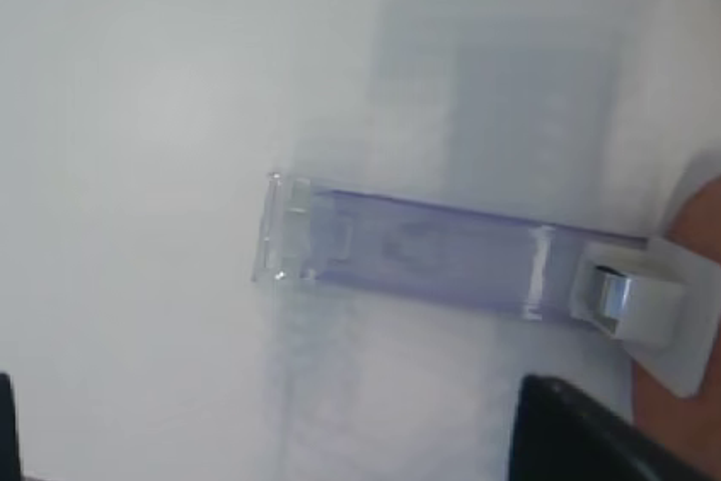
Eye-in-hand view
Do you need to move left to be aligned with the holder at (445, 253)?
nope
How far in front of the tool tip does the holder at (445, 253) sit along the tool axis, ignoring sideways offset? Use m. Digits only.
0.156
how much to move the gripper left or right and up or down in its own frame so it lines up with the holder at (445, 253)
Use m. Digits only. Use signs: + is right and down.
0.065, 0.046
